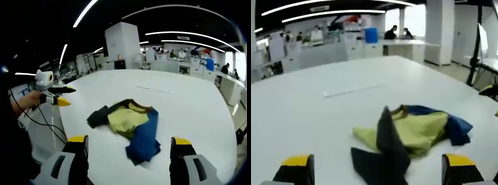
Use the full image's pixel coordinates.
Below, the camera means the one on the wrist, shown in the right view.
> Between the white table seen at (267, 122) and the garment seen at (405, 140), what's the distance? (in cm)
50.2 centimeters
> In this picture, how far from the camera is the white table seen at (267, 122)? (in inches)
14.7 inches
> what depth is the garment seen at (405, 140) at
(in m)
0.293 meters
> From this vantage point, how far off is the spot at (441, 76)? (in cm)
72.4 centimeters
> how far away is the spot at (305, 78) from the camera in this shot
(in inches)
29.9 inches
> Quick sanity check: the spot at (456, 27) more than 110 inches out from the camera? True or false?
true
